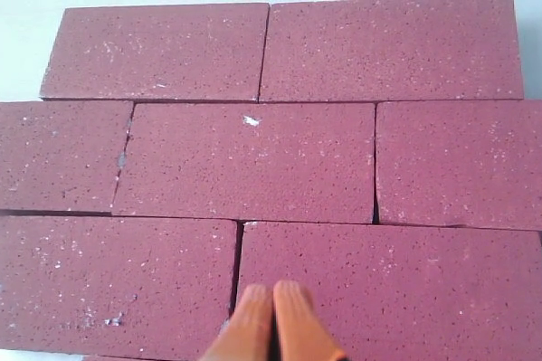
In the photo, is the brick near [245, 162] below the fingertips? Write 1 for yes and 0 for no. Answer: 0.
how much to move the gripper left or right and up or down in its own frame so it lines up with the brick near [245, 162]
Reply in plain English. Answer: The in-plane displacement from the gripper axis to the brick near [245, 162] amounts to 2.6cm left and 4.2cm down.
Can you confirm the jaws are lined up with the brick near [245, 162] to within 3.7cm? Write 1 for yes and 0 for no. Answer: 0
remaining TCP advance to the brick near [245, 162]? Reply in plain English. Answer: Along where the gripper points, the separation between its tips and the brick near [245, 162] is 29.9cm.
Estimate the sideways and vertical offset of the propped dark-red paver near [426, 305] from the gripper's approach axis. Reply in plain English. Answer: The sideways and vertical offset from the gripper's axis to the propped dark-red paver near [426, 305] is 11.9cm right and 12.8cm down.
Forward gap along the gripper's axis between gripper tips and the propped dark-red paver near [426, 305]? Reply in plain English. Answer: The approach-axis offset between the TCP and the propped dark-red paver near [426, 305] is 19.4cm.
